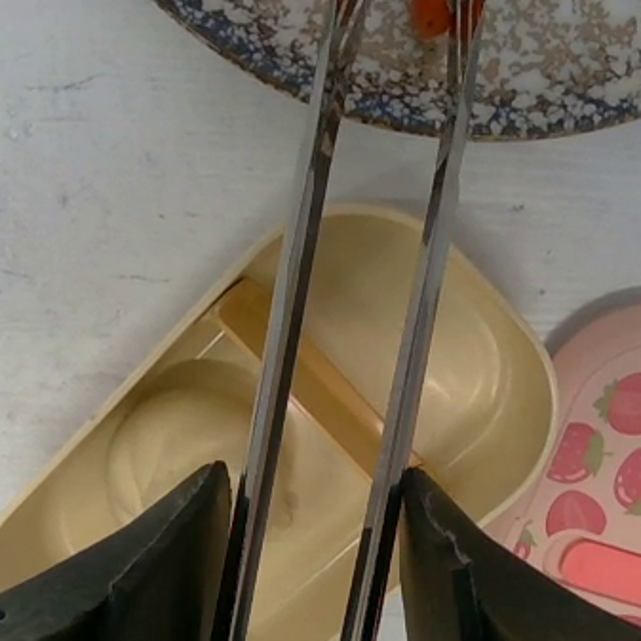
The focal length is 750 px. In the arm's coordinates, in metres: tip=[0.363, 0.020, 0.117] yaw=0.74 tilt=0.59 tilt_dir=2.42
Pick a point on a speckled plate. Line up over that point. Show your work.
Speckled plate: pixel (613, 29)
Where the gripper would land: (347, 361)
Error right in the picture ≈ 0.072 m
Error up in the picture ≈ 0.098 m
Picture right, in the arm's axes = (cos(yaw), sin(yaw)) = (cos(0.74), sin(0.74)) = (0.738, 0.674)
Picture up, in the arm's axes = (-sin(yaw), cos(yaw)) = (-0.674, 0.738)
Move = error right · picture right + error up · picture up = 0.072 · (0.738, 0.674) + 0.098 · (-0.674, 0.738) = (-0.013, 0.121) m
Target = tip + move = (0.363, 0.020) + (-0.013, 0.121) = (0.350, 0.141) m
Distance to move = √((-0.013)² + 0.121²) = 0.122 m
Lined up before the move (within 0.02 m)? 0.122 ≥ 0.02, so no
